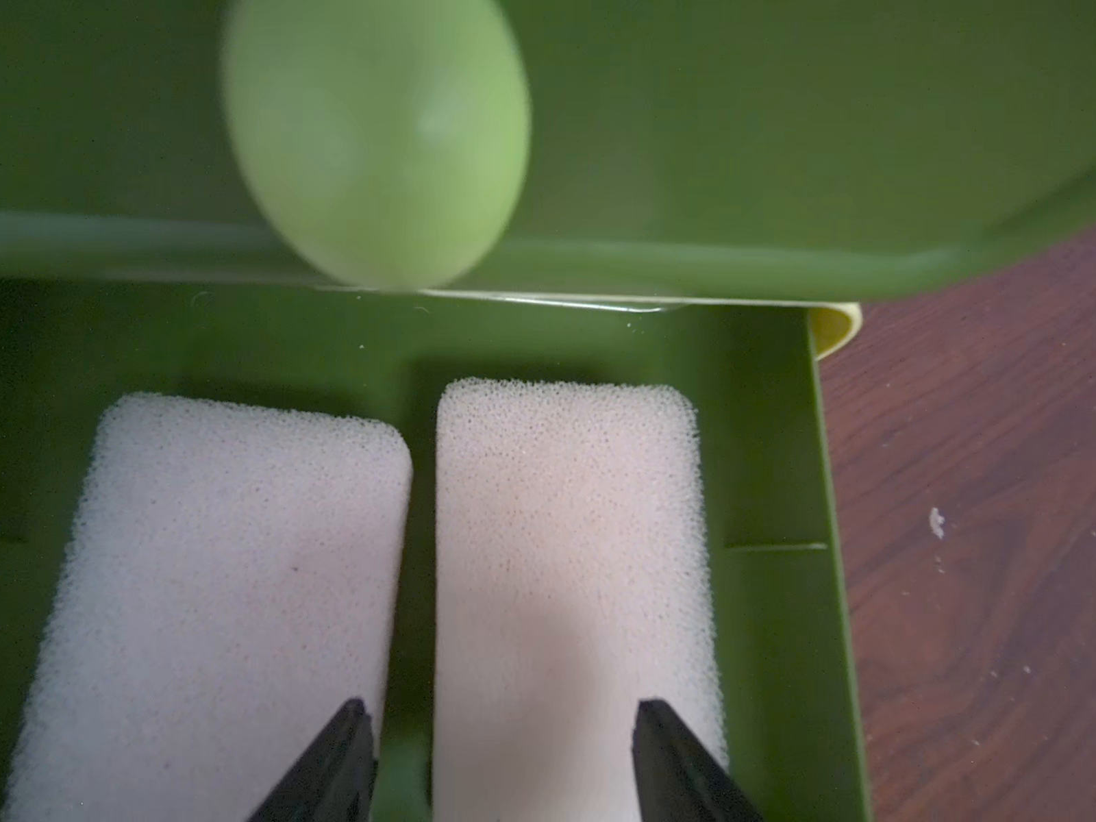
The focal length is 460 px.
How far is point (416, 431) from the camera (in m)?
0.135
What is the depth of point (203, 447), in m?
0.107
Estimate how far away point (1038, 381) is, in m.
0.191
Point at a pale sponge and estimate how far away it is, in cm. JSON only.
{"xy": [219, 626], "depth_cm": 10.0}
